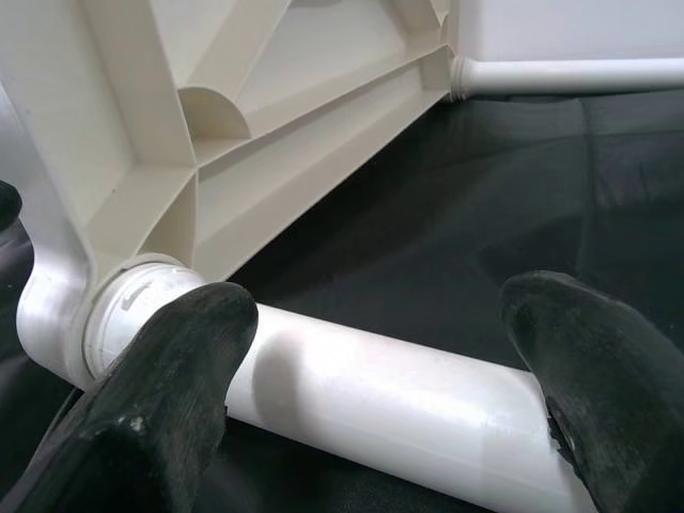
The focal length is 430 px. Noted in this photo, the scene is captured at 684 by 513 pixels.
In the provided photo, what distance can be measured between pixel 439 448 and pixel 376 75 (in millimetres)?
238

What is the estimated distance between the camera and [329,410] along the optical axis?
0.350ft

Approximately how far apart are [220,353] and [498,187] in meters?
0.215

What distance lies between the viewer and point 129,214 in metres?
0.128

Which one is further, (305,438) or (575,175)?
(575,175)

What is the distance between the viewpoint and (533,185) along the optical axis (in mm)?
250

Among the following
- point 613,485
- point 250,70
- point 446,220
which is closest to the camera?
point 613,485

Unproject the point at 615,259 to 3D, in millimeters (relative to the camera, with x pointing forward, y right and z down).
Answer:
(177, 113, 3)

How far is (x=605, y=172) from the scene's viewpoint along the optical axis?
0.252 meters

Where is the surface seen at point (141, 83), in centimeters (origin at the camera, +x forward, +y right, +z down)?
(12.5, -5.8, -4.9)

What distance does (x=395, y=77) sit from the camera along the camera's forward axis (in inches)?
13.02

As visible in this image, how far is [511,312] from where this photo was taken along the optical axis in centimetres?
9.5

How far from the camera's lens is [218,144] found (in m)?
0.150

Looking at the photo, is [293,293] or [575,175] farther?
[575,175]

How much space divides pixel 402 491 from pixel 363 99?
24.4cm

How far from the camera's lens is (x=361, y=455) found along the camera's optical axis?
4.18 inches

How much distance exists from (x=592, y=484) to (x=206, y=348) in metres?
0.068

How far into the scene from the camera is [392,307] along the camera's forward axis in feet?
0.541

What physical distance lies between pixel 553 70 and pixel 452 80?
0.094m

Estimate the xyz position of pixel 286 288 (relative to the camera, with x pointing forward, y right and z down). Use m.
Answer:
(0.186, -0.023, 0.016)

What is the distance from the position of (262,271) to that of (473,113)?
271 mm

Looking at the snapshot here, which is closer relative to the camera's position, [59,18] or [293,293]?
[59,18]

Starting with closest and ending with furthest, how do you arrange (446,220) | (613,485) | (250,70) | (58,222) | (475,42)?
1. (613,485)
2. (58,222)
3. (250,70)
4. (446,220)
5. (475,42)
